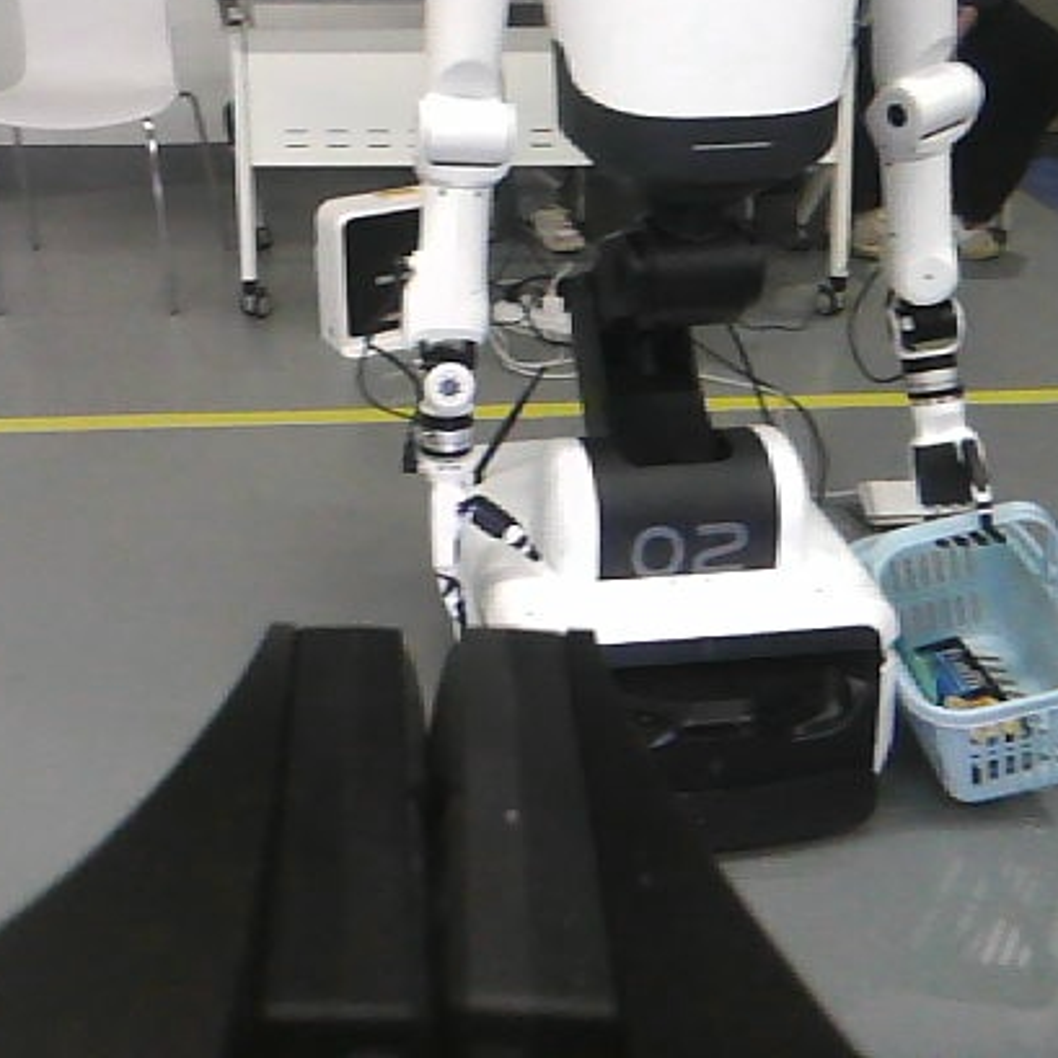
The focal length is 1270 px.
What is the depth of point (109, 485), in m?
2.246
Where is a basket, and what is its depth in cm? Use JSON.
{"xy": [997, 591], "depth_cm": 156.9}
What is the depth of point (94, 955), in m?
0.075
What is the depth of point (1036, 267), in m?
3.261
